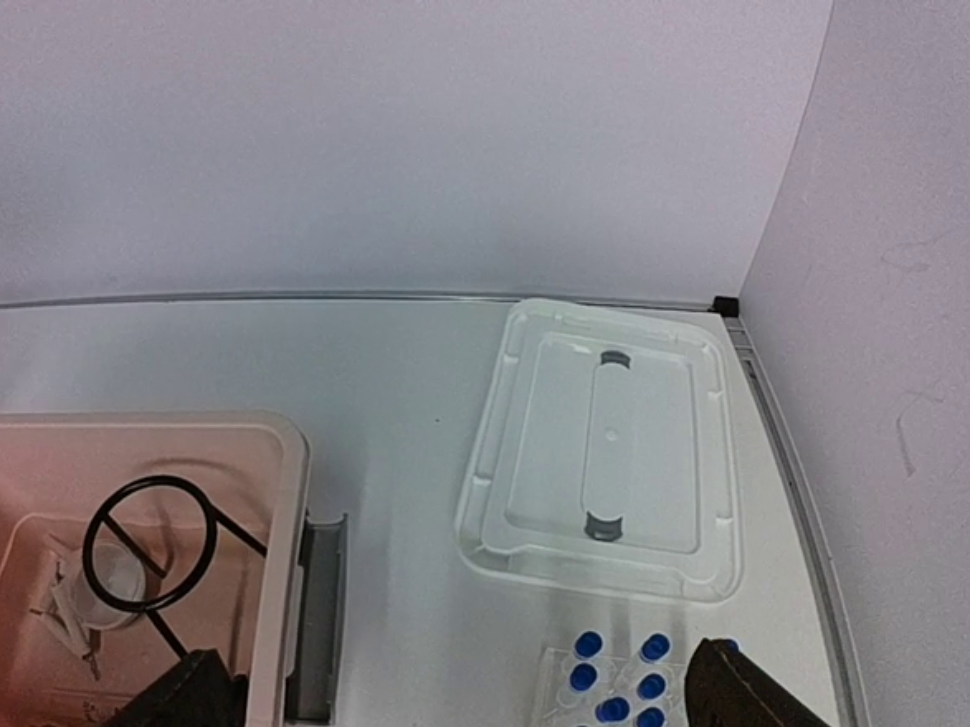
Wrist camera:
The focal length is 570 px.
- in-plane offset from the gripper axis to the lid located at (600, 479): Right: 4.6 in, down: 6.4 in.
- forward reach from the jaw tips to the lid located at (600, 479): 11.8 in.
